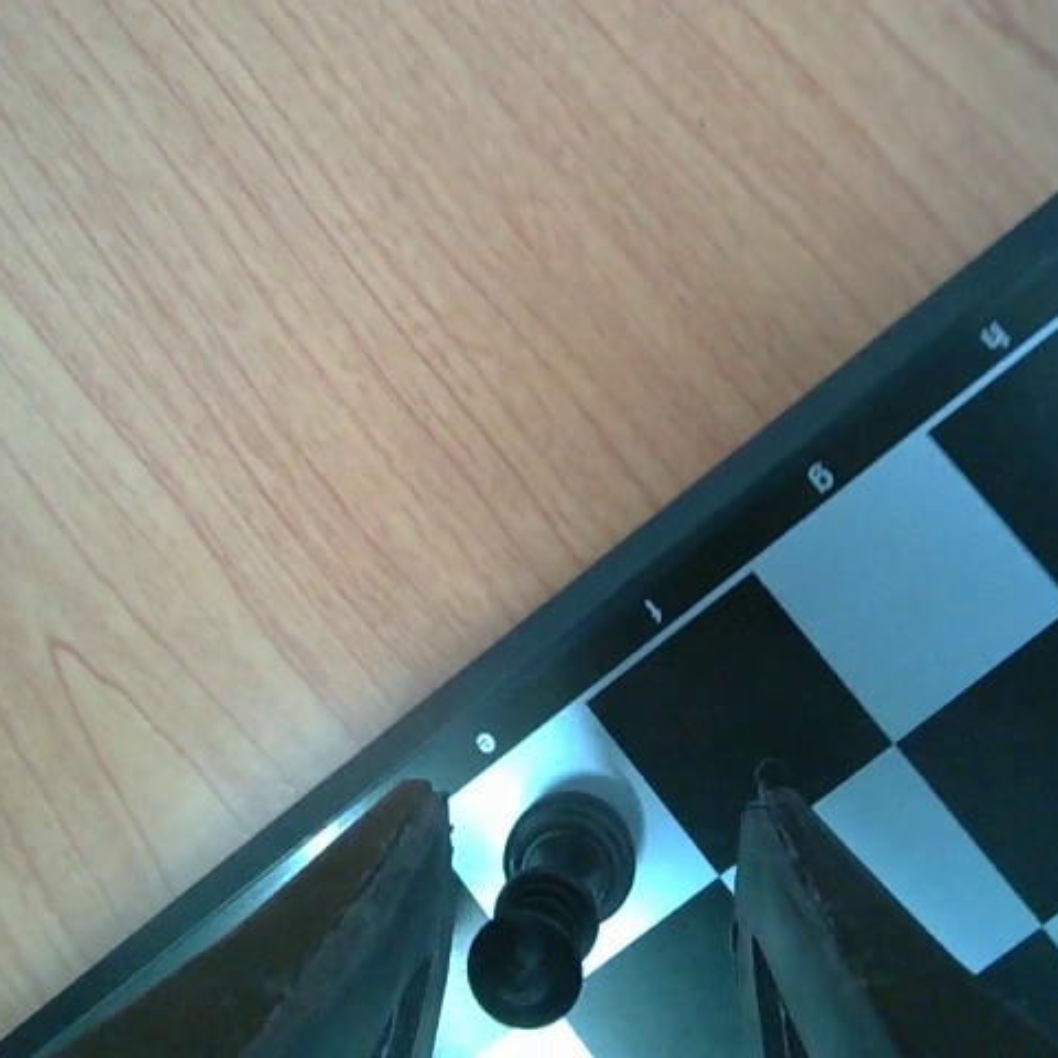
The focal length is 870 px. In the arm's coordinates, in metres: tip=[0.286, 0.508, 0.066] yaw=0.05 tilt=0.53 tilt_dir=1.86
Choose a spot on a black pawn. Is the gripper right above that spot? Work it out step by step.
Black pawn: pixel (569, 909)
Where the gripper would land: (632, 773)
Error right in the image ≈ -0.004 m
Error up in the image ≈ -0.010 m
Image right, in the arm's axes = (cos(yaw), sin(yaw)) = (cos(0.05), sin(0.05)) = (0.999, 0.050)
Image up, in the arm's axes = (-sin(yaw), cos(yaw)) = (-0.050, 0.999)
Move = error right * image right + error up * image up = -0.004 * (0.999, 0.050) + (-0.010) * (-0.050, 0.999) = (-0.003, -0.010) m
Target = tip + move = (0.286, 0.508) + (-0.003, -0.010) = (0.283, 0.498) m
Length of the move = sqrt((-0.003)^2 + (-0.010)^2) = 0.010 m
Lined up (within 0.02 m)? 0.010 < 0.02, so yes
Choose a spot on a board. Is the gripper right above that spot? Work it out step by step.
Board: pixel (979, 600)
Where the gripper would land: (632, 773)
Error right in the image ≈ 0.049 m
Error up in the image ≈ 0.025 m
Image right, in the arm's axes = (cos(yaw), sin(yaw)) = (cos(0.05), sin(0.05)) = (0.999, 0.050)
Image up, in the arm's axes = (-sin(yaw), cos(yaw)) = (-0.050, 0.999)
Move = error right * image right + error up * image up = 0.049 * (0.999, 0.050) + 0.025 * (-0.050, 0.999) = (0.048, 0.027) m
Target = tip + move = (0.286, 0.508) + (0.048, 0.027) = (0.334, 0.535) m
Length of the move = sqrt(0.048^2 + 0.027^2) = 0.055 m
Lined up (within 0.02 m)? 0.055 >= 0.02, so no
